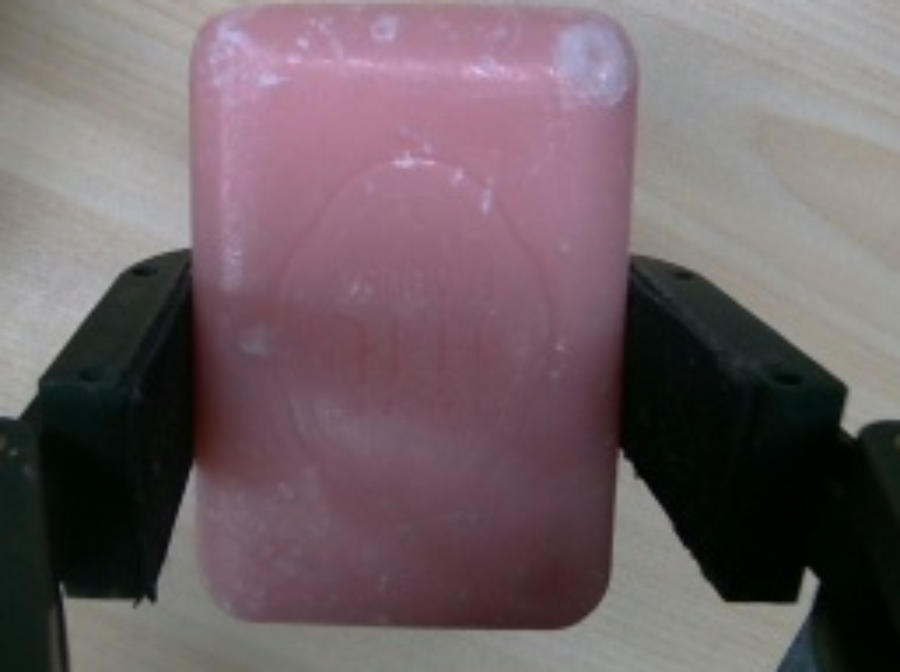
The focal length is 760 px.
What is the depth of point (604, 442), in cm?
8.4
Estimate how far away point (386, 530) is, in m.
0.083
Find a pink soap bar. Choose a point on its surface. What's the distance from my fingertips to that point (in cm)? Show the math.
Where the fingertips would meet: at (398, 302), depth ≈ 11.2 cm
Pink soap bar: at (414, 127), depth ≈ 7.8 cm
Forward = object depth - fingertip depth = 7.8 - 11.2 = -3.4 cm
Right of the fingertips ≈ -0.1 cm
Down from the fingertips ≈ -2.0 cm
Straight-line distance = √(forward² + right² + down²) = √((-3.4)² + (-0.1)² + (-2.0)²) = 3.9 cm
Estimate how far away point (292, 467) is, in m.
0.082
